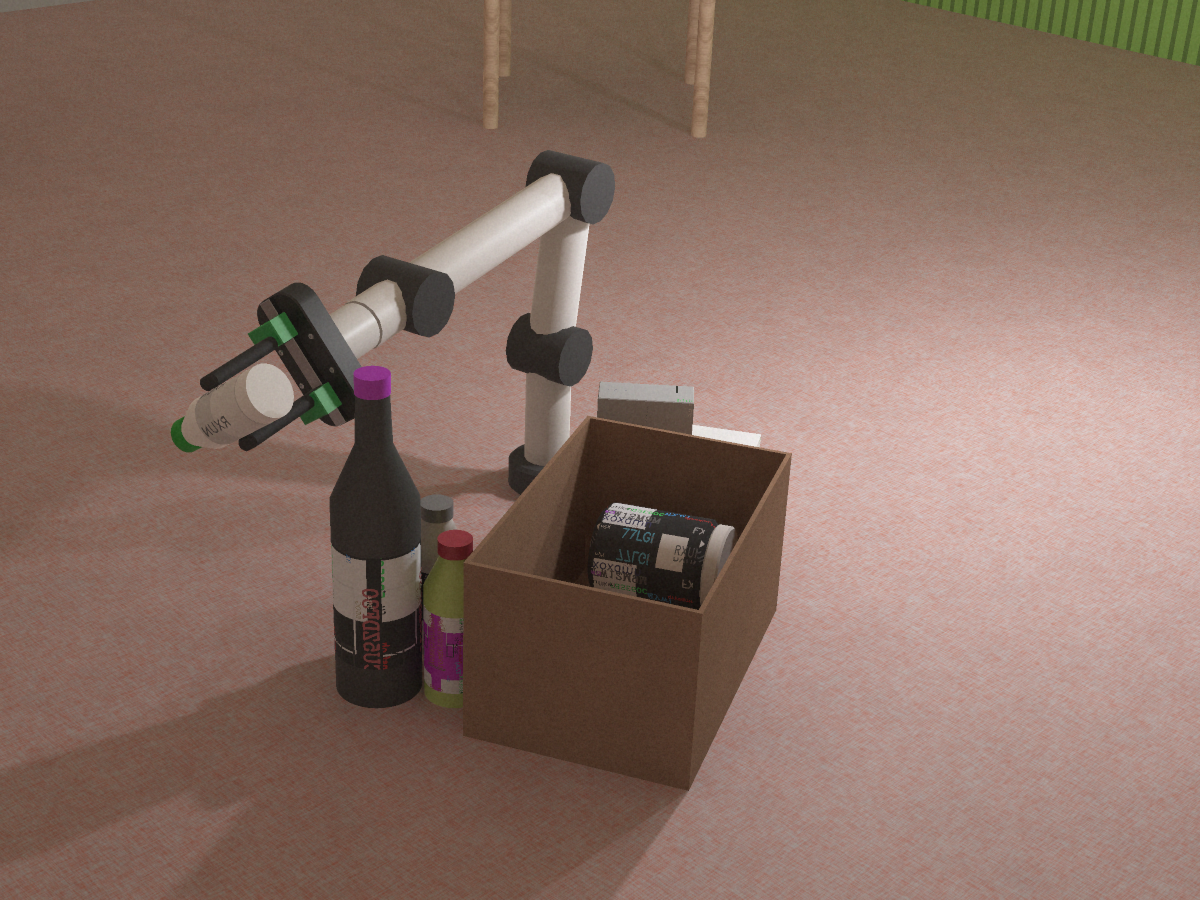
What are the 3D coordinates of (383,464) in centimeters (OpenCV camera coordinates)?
(-17.7, 1.2, 139.0)

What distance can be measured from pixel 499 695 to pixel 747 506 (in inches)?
12.94

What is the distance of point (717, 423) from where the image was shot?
2012 mm

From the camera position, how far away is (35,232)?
98.72 inches

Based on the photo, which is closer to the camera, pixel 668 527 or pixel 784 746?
pixel 784 746

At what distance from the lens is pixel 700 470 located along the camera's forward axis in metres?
1.601

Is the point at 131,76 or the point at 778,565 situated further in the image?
the point at 131,76

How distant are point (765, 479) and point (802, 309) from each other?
80.9 centimetres

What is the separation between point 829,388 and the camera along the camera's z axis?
211.5 centimetres

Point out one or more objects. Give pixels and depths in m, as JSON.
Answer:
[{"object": "jar", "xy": [658, 554], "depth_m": 1.530}]

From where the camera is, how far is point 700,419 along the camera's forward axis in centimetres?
202.0

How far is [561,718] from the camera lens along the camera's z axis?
4.591 ft

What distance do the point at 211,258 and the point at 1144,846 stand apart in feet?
5.208

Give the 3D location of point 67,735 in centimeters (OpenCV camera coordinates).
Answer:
(-44.6, 23.9, 142.1)

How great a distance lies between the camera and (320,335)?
57.33 inches

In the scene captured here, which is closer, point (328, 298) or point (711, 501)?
point (711, 501)

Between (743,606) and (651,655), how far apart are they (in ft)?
0.511

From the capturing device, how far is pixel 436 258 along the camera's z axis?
5.222ft
